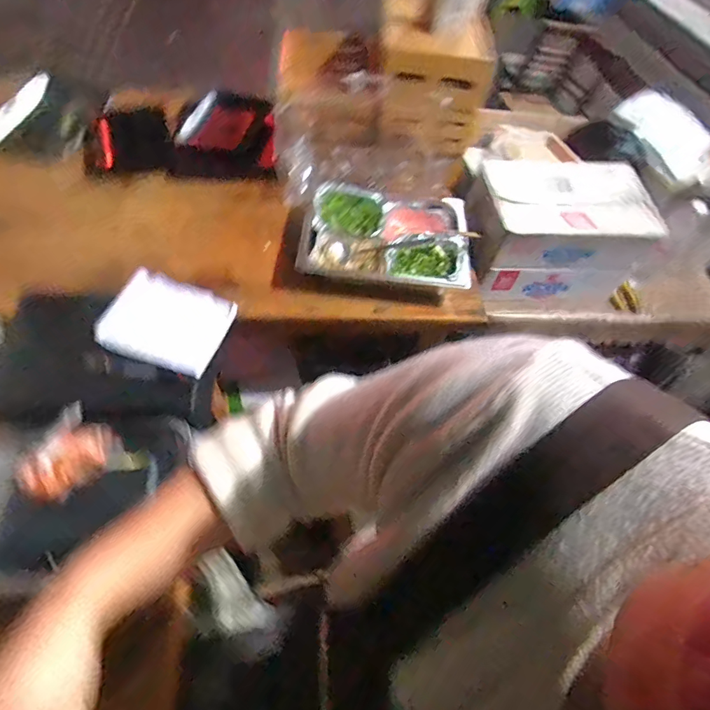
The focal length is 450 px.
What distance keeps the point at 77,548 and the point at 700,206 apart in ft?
3.93

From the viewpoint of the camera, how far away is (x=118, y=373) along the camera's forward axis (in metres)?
0.66

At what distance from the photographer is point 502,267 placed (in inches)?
36.81

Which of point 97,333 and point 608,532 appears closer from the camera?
point 608,532

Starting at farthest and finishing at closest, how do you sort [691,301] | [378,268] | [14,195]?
[691,301], [14,195], [378,268]

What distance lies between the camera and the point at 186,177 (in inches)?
39.20

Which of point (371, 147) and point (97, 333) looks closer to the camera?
point (97, 333)

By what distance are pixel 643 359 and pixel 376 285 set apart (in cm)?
81.8

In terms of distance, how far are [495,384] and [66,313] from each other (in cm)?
69.3

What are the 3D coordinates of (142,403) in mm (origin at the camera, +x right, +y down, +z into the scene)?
(-315, 72, 665)

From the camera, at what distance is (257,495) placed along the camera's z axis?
0.34 metres

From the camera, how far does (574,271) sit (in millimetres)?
951

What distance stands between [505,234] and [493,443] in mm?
752

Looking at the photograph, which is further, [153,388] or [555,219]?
[555,219]

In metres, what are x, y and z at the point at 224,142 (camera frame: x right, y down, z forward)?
(-0.293, -0.478, 1.008)

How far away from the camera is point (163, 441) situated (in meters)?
0.66

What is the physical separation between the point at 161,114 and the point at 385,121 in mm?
562

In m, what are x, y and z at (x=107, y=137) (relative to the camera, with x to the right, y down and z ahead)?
(-0.558, -0.489, 1.008)

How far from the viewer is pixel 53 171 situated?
3.214 ft

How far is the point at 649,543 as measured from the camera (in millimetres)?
165

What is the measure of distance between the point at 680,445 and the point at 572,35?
7.739ft

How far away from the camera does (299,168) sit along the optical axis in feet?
3.20

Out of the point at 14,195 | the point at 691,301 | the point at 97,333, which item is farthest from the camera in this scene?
the point at 691,301
